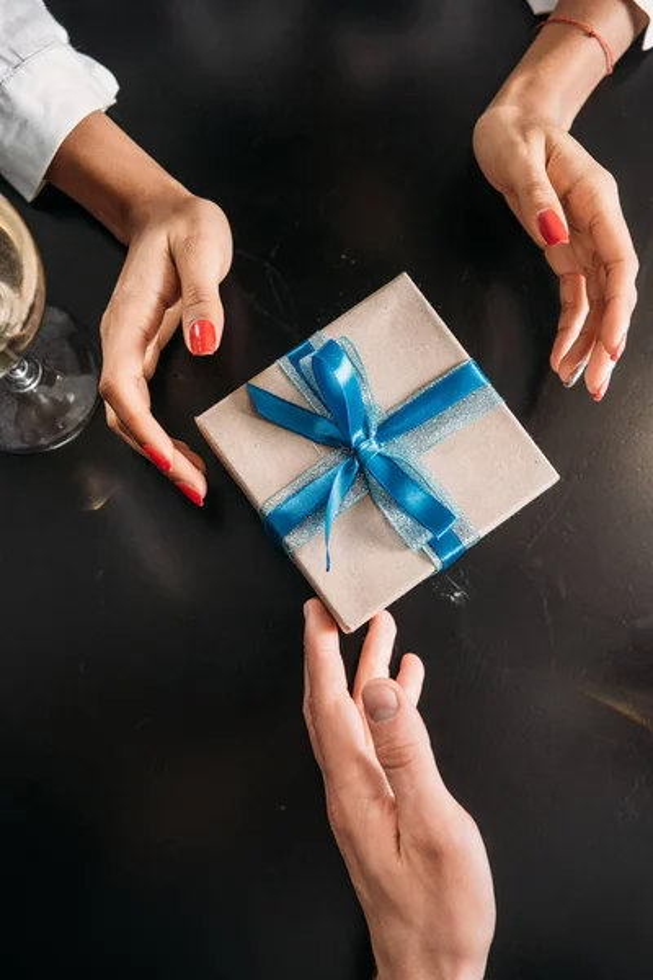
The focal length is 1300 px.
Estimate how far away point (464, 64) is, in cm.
74.7
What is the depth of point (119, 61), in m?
0.749
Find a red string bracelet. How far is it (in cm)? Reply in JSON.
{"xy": [586, 33], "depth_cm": 72.2}
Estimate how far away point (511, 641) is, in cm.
69.4
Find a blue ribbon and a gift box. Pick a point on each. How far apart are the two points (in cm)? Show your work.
Blue ribbon: at (363, 443), depth ≈ 63.3 cm
Gift box: at (377, 451), depth ≈ 63.5 cm
Gap in the image plane ≈ 0.8 cm
Depth gap = 63.5 − 63.3 = 0.2 cm
Distance = √(gap in the image plane² + depth gap²) = √(0.8² + 0.2²) = 0.8 cm
